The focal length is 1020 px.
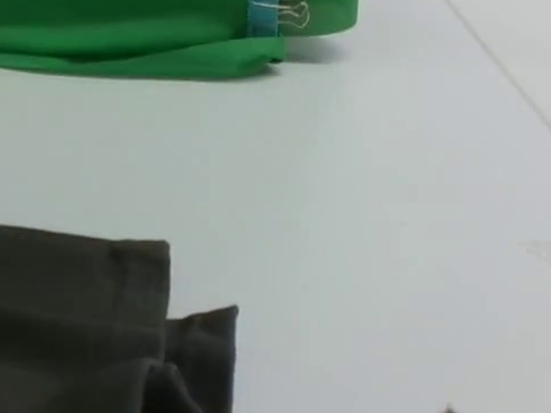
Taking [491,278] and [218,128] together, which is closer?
[491,278]

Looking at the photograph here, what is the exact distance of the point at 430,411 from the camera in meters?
0.395

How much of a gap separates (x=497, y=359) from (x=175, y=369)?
153mm

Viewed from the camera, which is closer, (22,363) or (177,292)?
(22,363)

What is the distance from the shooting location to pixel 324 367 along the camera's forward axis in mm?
410

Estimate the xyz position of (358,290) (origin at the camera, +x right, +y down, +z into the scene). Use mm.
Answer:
(36, 37, 463)

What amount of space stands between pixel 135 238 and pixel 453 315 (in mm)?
147

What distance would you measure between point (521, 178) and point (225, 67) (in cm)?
19.8

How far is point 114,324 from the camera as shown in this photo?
0.378 metres

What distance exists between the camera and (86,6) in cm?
64.9

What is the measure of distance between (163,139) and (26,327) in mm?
218

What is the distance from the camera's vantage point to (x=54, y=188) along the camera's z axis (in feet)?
1.665

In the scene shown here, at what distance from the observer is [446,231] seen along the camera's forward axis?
519 mm

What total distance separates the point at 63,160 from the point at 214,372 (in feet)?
0.669

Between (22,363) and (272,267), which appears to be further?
(272,267)

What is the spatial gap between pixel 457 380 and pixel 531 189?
0.613 feet

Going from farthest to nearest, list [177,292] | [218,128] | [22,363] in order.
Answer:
[218,128], [177,292], [22,363]

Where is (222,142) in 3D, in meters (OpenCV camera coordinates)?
(-0.030, -0.036, 0.579)

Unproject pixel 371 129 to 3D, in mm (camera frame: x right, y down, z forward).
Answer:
(56, -45, 618)

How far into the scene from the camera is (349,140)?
599 mm

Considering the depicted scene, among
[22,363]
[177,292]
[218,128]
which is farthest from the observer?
[218,128]

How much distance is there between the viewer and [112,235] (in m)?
0.474

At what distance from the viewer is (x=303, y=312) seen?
44.1 centimetres
